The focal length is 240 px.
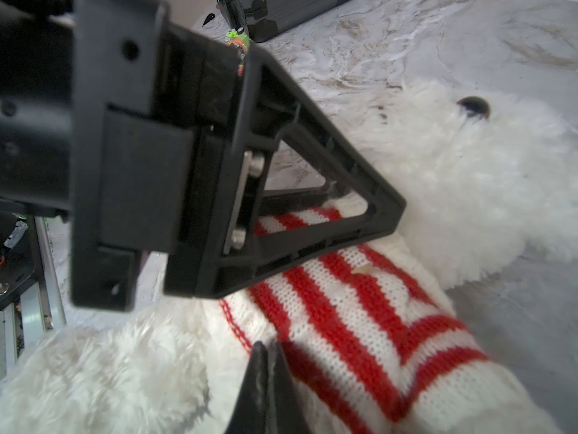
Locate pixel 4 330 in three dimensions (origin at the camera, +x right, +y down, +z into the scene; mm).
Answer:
(-293, 109, 225)

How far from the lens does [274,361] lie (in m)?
0.080

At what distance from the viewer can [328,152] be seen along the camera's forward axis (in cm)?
7.7

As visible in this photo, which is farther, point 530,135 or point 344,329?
point 530,135

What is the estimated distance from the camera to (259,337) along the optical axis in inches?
3.70

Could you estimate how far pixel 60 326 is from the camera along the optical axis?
21.6 cm

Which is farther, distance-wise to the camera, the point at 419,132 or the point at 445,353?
the point at 419,132

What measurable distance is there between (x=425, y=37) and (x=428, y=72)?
0.076 m

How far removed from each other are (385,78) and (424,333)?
0.973 ft

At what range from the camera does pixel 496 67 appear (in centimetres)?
27.4

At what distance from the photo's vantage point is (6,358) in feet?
0.683

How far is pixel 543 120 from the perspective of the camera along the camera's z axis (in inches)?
4.77

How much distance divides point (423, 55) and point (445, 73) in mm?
45

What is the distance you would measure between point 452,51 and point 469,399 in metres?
0.352

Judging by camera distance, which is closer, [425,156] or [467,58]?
[425,156]

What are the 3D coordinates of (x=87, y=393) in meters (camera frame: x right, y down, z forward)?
(-0.102, 0.083, 0.115)

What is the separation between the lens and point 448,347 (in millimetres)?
86
